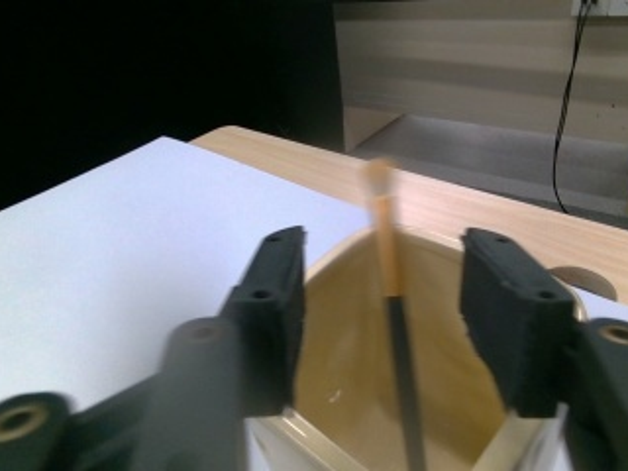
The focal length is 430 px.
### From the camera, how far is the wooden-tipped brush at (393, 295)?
15.1 cm

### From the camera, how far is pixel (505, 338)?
7.8 cm

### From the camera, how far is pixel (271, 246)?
9.6 cm

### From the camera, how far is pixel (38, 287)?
36.9 cm

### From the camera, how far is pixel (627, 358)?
5.7 cm

